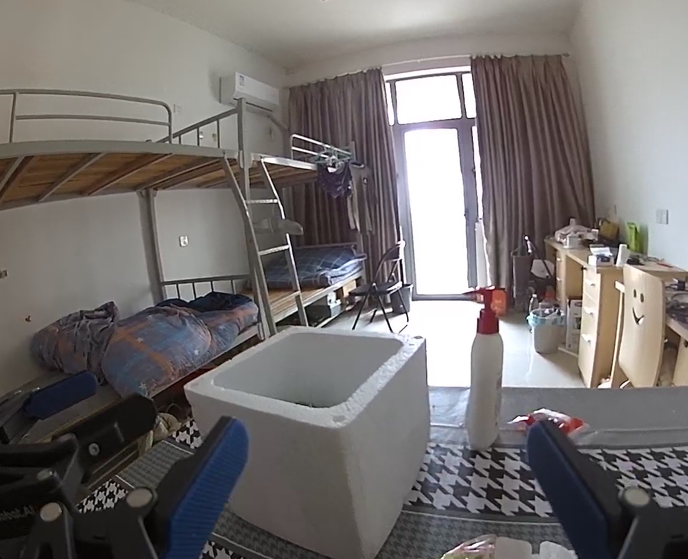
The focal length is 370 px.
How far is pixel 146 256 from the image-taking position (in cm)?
246.0

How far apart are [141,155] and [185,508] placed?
5.995ft

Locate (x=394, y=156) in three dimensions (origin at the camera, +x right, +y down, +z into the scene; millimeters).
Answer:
(525, -1352, 3784)

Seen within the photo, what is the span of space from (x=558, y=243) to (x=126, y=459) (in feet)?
10.645

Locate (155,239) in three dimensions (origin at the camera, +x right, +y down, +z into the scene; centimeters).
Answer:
(-145.1, -33.8, 251.9)

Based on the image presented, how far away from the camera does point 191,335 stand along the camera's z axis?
1462 mm

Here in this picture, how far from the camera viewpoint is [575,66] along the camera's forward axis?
2.792 m

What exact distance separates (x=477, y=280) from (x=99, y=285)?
140.90 inches

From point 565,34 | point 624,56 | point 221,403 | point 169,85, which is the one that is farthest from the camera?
point 565,34

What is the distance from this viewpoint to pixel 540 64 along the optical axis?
2.960m

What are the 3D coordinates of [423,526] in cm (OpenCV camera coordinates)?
(7.0, 23.4, 28.1)

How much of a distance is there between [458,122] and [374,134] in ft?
3.048

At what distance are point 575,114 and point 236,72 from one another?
3.409 m

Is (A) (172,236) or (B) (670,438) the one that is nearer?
(B) (670,438)

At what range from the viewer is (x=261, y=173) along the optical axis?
2.274m

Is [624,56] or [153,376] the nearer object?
[153,376]

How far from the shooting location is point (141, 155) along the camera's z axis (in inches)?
58.32

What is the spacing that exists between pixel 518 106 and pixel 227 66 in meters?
2.998

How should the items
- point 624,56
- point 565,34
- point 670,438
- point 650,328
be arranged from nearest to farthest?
1. point 670,438
2. point 650,328
3. point 624,56
4. point 565,34

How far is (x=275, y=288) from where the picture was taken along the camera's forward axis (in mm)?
2978

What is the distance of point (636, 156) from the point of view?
1807 millimetres

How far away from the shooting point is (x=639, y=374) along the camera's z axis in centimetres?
88.1

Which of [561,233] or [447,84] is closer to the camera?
[561,233]
